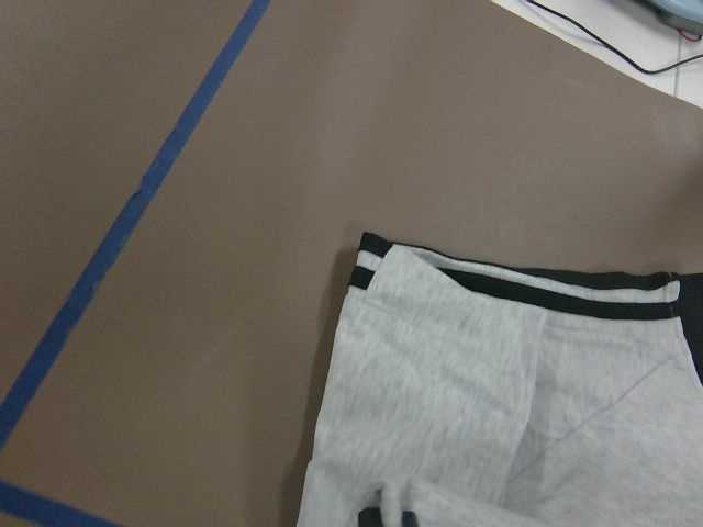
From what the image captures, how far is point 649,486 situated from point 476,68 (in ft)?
0.951

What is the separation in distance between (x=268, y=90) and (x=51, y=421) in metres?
0.212

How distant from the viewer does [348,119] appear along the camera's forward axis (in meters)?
0.320

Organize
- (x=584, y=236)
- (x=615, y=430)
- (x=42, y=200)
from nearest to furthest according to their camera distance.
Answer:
(x=42, y=200)
(x=615, y=430)
(x=584, y=236)

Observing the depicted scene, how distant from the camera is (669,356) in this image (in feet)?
1.077

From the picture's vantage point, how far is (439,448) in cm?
26.5

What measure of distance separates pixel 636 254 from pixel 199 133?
295mm

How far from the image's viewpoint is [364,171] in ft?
1.021

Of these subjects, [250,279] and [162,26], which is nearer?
[250,279]

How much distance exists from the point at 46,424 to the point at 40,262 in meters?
0.076

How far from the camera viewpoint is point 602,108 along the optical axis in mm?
385

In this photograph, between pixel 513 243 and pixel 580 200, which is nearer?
pixel 513 243

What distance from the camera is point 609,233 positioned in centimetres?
34.8

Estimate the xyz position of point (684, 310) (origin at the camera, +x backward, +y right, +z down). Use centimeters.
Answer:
(-34.3, 22.4, 2.9)

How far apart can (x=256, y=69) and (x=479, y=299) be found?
19.4 cm

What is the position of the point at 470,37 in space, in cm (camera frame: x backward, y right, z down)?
(-37.2, 8.6, -16.7)

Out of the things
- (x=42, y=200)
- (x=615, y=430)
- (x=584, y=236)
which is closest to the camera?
(x=42, y=200)

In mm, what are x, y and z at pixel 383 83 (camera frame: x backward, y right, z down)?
(-336, 21, -120)

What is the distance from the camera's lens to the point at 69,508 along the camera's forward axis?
0.217 metres

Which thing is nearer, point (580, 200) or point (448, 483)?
point (448, 483)

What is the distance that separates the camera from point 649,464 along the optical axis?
0.980 feet

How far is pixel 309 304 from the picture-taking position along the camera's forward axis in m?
0.276

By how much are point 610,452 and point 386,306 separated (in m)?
0.156
